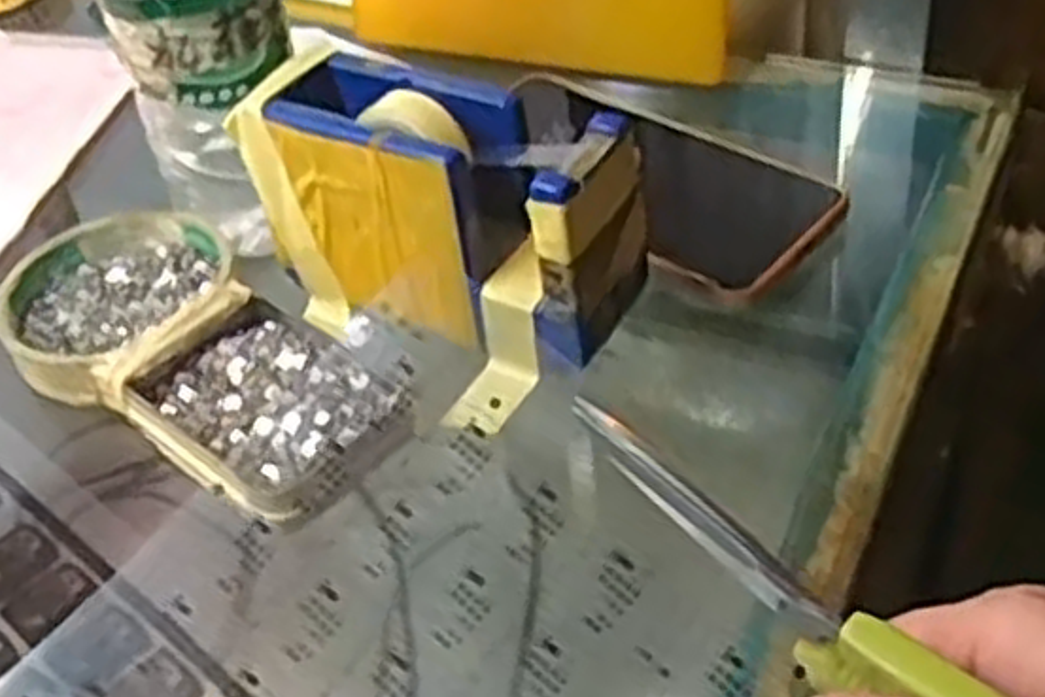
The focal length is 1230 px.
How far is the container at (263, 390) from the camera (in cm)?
40.6
